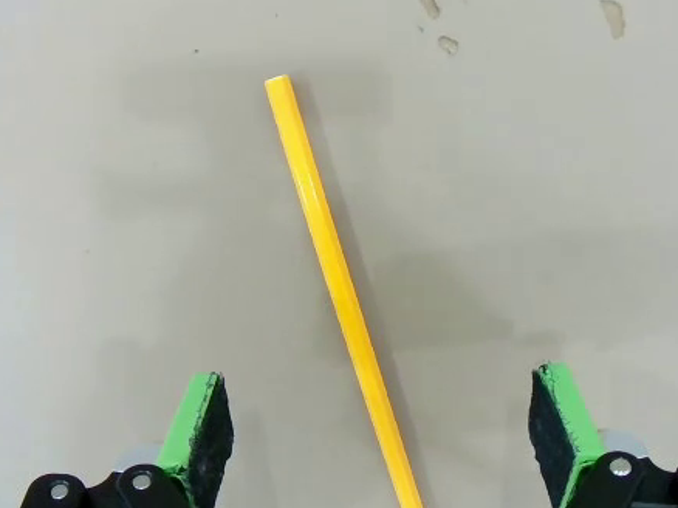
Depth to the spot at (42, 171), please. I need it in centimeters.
17.4 centimeters
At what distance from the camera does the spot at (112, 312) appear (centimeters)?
18.4 centimeters
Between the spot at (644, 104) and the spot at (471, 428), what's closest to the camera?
the spot at (644, 104)
